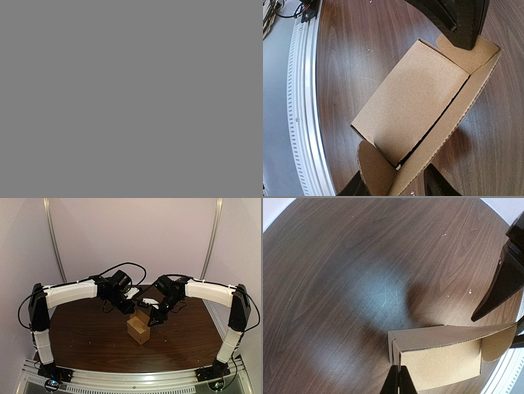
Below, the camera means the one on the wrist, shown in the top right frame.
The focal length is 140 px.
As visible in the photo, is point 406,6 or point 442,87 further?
point 406,6

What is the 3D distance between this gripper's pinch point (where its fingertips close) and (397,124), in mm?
47

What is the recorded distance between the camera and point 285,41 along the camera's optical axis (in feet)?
1.134

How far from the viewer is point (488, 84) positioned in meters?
0.200

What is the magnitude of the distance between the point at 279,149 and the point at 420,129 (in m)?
0.432

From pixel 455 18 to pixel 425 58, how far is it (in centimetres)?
6.2

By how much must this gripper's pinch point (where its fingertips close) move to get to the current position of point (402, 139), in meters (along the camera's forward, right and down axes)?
(0.034, 0.005, -0.015)

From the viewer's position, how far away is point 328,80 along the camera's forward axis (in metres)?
0.271

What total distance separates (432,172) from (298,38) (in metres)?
0.463

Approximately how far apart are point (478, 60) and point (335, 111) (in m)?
0.256

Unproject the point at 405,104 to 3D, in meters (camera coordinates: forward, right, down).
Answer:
(0.130, 0.010, 0.007)

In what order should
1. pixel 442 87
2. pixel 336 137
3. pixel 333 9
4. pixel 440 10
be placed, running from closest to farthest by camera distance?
pixel 440 10 → pixel 442 87 → pixel 336 137 → pixel 333 9

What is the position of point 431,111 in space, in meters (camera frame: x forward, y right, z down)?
(0.120, 0.032, 0.013)

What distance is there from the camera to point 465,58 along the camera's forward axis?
0.094m

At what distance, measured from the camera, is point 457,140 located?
20.1 cm

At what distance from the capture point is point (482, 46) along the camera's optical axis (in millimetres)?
67

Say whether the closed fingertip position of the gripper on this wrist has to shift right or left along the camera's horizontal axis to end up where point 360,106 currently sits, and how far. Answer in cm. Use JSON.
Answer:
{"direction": "left", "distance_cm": 6.4}

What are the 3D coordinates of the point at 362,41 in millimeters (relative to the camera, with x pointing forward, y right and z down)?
(262, -66, -112)

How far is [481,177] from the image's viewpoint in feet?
0.582

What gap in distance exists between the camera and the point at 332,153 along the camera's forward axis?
0.250 meters

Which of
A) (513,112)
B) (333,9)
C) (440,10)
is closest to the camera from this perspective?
(440,10)

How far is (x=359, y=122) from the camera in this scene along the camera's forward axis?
0.146 metres

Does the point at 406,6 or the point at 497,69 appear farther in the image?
the point at 406,6

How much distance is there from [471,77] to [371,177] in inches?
4.09

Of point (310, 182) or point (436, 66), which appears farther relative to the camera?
point (310, 182)

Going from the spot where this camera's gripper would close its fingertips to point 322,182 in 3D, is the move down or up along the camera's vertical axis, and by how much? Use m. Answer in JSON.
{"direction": "down", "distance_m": 0.144}

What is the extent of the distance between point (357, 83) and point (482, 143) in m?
0.245
